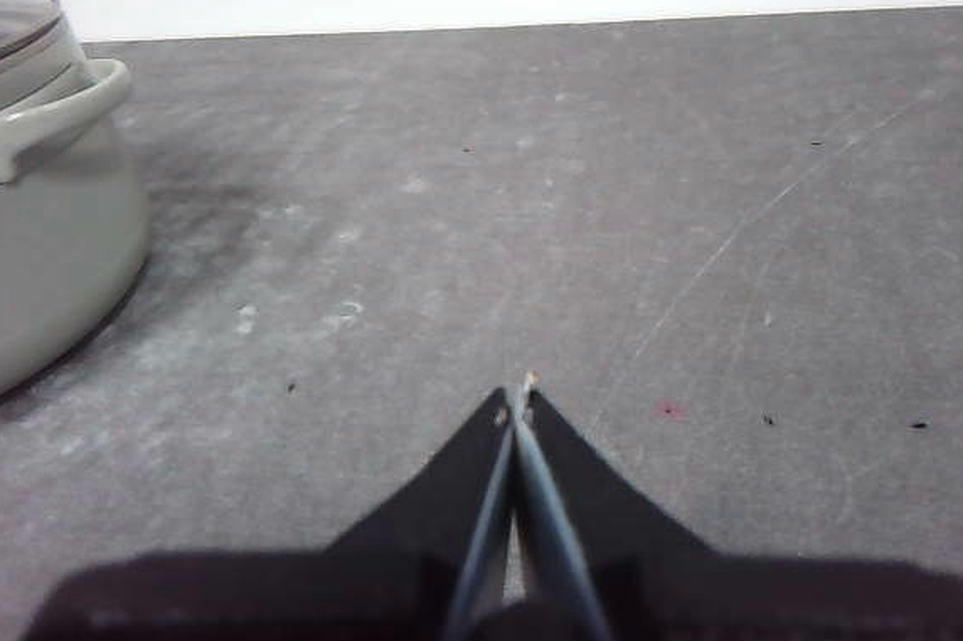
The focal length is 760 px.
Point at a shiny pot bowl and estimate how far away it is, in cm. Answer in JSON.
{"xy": [54, 204], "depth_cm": 31.3}
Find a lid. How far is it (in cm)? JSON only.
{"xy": [9, 17], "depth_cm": 38.8}
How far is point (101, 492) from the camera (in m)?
0.285
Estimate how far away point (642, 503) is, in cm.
9.0
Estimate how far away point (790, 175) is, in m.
0.444
